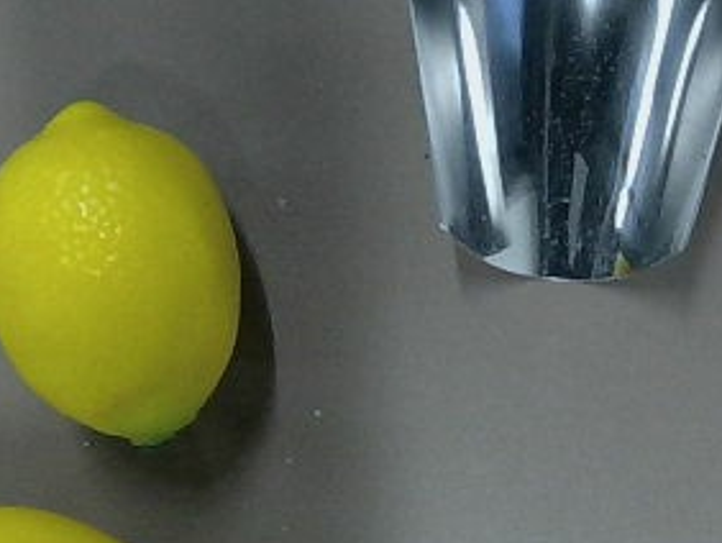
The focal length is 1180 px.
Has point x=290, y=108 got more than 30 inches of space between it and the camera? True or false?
false

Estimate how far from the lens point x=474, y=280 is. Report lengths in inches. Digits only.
14.0

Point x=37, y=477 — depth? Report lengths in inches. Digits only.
15.1

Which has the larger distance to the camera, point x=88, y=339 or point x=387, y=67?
point x=387, y=67

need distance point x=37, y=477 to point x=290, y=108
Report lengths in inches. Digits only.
5.4

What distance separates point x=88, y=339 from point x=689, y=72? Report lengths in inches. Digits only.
6.9

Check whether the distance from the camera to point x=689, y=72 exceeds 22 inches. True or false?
false

